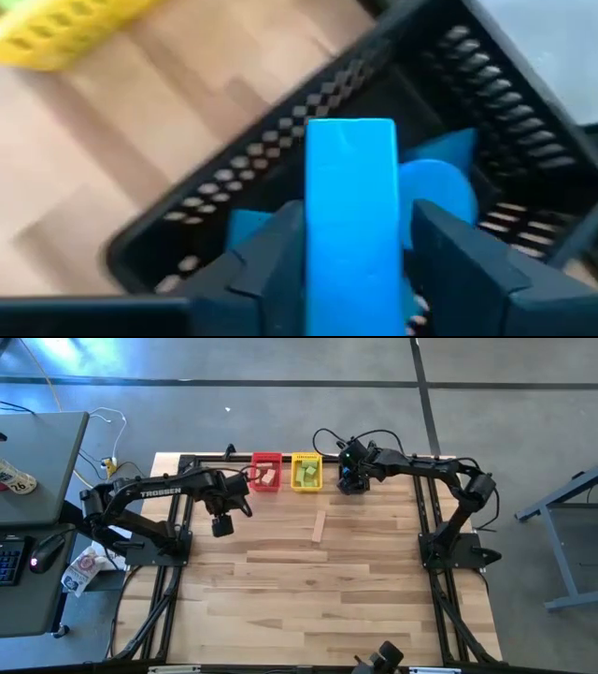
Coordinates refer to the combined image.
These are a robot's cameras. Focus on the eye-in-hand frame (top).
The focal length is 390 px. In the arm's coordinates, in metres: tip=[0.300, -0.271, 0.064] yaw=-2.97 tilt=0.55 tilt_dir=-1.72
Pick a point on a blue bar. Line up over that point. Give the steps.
Blue bar: pixel (351, 173)
Going straight down, the gripper lands at: (361, 216)
Offset right in the picture ≈ -0.006 m
Offset up in the picture ≈ 0.011 m
Picture right, in the arm's axes = (cos(yaw), sin(yaw)) = (cos(-2.97), sin(-2.97)) = (-0.985, -0.171)
Picture up, in the arm's axes = (-sin(yaw), cos(yaw)) = (0.171, -0.985)
Move = offset right * picture right + offset up * picture up = -0.006 * (-0.985, -0.171) + 0.011 * (0.171, -0.985) = (0.008, -0.010) m
Target = tip + move = (0.300, -0.271) + (0.008, -0.010) = (0.308, -0.281) m
Distance to move = sqrt(0.008^2 + (-0.010)^2) = 0.013 m
Lined up before the move (within 0.02 m)? 0.013 < 0.02, so yes
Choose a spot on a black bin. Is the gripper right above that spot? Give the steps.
Black bin: pixel (509, 89)
Going straight down, the gripper lands at: (361, 216)
Offset right in the picture ≈ 0.071 m
Offset up in the picture ≈ 0.051 m
Picture right, in the arm's axes = (cos(yaw), sin(yaw)) = (cos(-2.97), sin(-2.97)) = (-0.985, -0.171)
Picture up, in the arm's axes = (-sin(yaw), cos(yaw)) = (0.171, -0.985)
Move = offset right * picture right + offset up * picture up = 0.071 * (-0.985, -0.171) + 0.051 * (0.171, -0.985) = (-0.061, -0.062) m
Target = tip + move = (0.300, -0.271) + (-0.061, -0.062) = (0.239, -0.333) m
Distance to move = sqrt((-0.061)^2 + (-0.062)^2) = 0.087 m
Lined up (within 0.02 m)? 0.087 >= 0.02, so no
